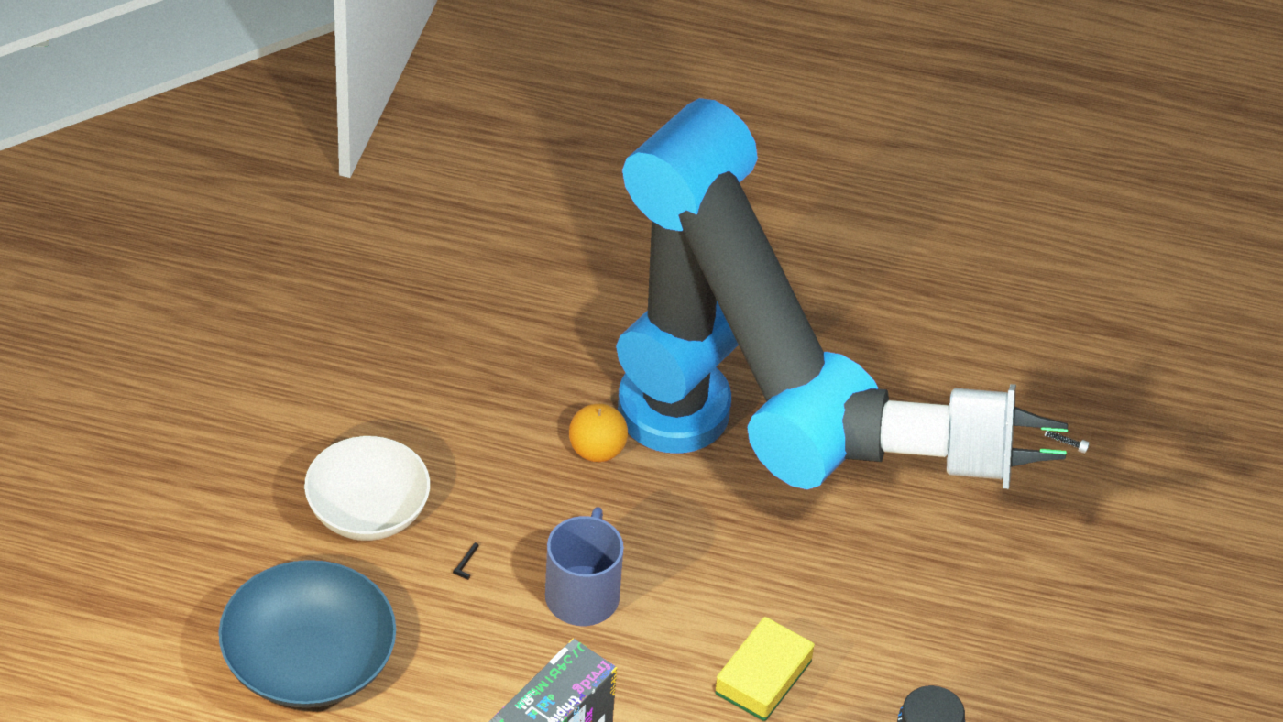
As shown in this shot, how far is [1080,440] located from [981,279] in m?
0.263

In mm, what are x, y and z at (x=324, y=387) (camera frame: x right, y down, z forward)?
(-363, 30, 3682)

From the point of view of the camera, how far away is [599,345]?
12.283 feet

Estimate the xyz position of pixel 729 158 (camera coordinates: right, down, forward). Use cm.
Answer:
(9.1, -21.1, 335.4)

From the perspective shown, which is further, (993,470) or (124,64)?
(124,64)

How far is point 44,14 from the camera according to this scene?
12.540 ft

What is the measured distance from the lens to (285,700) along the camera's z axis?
3339 millimetres

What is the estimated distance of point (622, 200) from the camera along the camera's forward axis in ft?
12.793

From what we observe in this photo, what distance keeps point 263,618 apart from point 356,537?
0.136m

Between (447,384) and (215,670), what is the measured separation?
470mm

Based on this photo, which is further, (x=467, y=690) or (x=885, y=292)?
(x=885, y=292)

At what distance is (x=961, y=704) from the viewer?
129.42 inches

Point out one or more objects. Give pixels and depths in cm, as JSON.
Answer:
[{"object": "hex key", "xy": [465, 561], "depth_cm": 352.1}]

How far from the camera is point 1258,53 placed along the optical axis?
4126 millimetres

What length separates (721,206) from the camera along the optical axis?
3.331 meters

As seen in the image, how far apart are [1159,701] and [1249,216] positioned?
2.461 feet

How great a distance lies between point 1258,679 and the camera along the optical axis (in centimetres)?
347.8

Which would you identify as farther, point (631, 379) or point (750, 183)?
point (750, 183)
